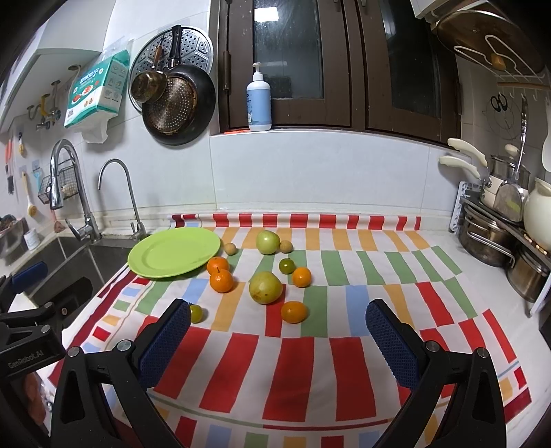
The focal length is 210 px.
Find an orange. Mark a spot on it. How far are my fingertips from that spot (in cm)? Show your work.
Where the fingertips would meet: pixel (280, 295), depth ≈ 12.9 cm
Orange: pixel (293, 312), depth ≈ 26.9 cm
Ahead = object depth − fingertip depth = 26.9 − 12.9 = 14.0 cm
Right of the fingertips ≈ 1.9 cm
Down from the fingertips ≈ 6.3 cm
Straight-line distance = √(ahead² + right² + down²) = √(14.0² + 1.9² + 6.3²) = 15.5 cm
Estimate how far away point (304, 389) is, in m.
0.187
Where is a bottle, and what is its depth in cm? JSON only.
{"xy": [259, 101], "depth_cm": 43.2}
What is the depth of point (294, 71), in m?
0.444
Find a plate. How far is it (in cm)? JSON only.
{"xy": [171, 252], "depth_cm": 43.8}
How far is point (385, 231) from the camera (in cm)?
51.5
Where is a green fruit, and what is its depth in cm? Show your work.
Position in the image: (264, 286)
Opposite edges: (253, 276), (276, 299)
Apparent size = √((276 − 253)² + (299 − 276)²) = 33 px
Actual size ≈ 4.8 cm
Depth = focal length × actual size / apparent size = 210 × 4.8 / 33 = 30.5 cm
